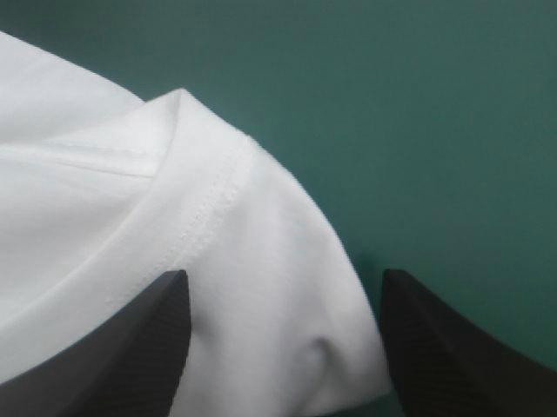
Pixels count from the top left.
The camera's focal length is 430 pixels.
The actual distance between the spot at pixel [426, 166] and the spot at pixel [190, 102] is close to 8.2 cm.
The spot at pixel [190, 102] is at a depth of 14.3 cm.
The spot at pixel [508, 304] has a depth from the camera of 14.3 cm.
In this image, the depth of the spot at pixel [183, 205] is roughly 13.0 cm.
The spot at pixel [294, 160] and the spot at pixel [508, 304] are 8.5 cm apart.
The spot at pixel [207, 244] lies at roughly 12.9 cm from the camera.
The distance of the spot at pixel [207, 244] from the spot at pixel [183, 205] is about 1.4 cm.
